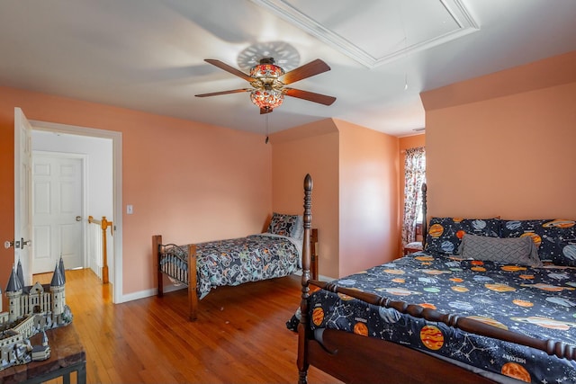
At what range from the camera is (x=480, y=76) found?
2.68m

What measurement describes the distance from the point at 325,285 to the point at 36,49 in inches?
107

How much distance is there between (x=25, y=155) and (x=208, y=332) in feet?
7.77

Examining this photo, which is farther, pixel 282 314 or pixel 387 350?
pixel 282 314

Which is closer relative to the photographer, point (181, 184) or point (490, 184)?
point (490, 184)

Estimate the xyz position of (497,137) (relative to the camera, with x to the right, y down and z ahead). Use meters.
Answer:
(2.12, -0.56, 2.91)

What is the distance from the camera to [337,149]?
422 cm

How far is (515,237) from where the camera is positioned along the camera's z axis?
8.29ft

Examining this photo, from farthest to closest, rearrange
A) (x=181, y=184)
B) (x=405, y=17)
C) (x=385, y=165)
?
(x=385, y=165) > (x=181, y=184) > (x=405, y=17)

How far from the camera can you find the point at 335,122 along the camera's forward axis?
4.11 m

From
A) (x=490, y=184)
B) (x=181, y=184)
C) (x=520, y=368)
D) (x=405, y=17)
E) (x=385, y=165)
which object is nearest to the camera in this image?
(x=520, y=368)

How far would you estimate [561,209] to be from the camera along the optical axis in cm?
257

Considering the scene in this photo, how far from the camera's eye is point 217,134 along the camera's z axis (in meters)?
4.51

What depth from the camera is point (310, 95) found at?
239 cm

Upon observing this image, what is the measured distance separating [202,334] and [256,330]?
52 centimetres

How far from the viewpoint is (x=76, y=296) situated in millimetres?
3744

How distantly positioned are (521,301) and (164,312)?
10.6 feet

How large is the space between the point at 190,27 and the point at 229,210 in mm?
3130

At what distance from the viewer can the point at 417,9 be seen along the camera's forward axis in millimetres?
1722

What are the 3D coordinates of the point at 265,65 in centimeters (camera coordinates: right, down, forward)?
(-17, -99, 224)

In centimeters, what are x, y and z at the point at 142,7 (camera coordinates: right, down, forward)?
(-86, -109, 170)

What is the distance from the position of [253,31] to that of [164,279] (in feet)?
11.0

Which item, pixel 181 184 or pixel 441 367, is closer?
pixel 441 367
